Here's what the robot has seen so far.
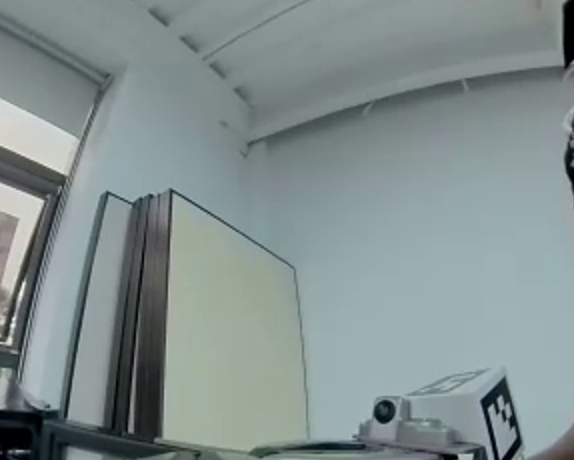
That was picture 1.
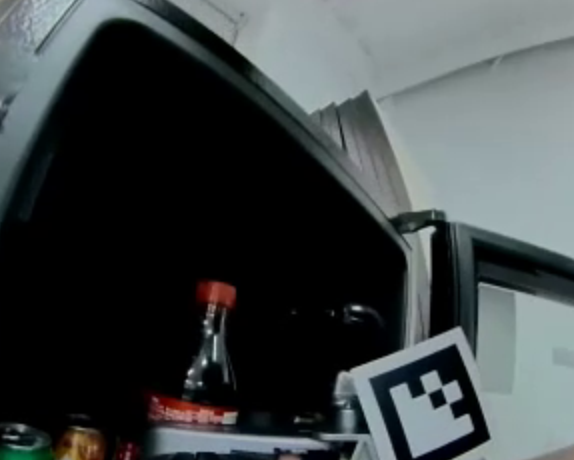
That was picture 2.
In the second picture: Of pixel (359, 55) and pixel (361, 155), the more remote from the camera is pixel (359, 55).
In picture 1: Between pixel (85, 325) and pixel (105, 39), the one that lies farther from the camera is pixel (105, 39).
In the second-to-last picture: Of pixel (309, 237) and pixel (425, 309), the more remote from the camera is pixel (309, 237).
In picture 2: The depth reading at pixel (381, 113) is 1.01 m.
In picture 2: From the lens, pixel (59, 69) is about 0.09 m away.
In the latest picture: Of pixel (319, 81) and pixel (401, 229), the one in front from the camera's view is pixel (401, 229).
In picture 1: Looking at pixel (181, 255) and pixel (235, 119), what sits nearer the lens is pixel (181, 255).
